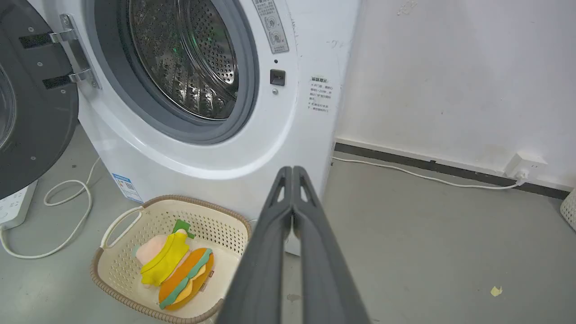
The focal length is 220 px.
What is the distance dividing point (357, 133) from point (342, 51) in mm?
682

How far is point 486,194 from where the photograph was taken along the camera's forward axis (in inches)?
31.39

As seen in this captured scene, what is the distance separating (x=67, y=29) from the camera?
38.4cm

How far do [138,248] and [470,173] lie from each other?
3.670 feet

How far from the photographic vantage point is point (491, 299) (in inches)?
20.86

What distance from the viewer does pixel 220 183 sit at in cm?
48.6

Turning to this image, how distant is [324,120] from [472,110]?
70.5cm

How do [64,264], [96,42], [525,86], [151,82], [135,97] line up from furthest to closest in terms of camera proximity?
[525,86] → [64,264] → [151,82] → [135,97] → [96,42]

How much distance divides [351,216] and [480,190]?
0.540 m

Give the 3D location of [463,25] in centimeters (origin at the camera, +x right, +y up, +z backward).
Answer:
(50.3, 37.9, -59.8)

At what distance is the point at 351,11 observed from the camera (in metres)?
0.235

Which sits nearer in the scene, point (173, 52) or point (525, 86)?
point (173, 52)

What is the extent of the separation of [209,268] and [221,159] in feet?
0.887

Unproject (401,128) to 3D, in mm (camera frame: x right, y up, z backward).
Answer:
(439, 116, -832)

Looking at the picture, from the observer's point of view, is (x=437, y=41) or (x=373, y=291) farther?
(x=437, y=41)

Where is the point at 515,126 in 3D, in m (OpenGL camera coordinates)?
(0.775, 0.110, -0.710)

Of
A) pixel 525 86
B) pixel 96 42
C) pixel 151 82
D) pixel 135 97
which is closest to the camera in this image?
pixel 96 42

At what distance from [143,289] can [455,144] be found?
1079 millimetres

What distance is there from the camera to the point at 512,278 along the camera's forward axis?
0.567 metres

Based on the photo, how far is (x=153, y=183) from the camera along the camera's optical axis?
1.923ft

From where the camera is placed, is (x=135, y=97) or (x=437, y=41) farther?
(x=437, y=41)

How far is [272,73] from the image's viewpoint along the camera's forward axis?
0.320m

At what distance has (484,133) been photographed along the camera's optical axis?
751mm
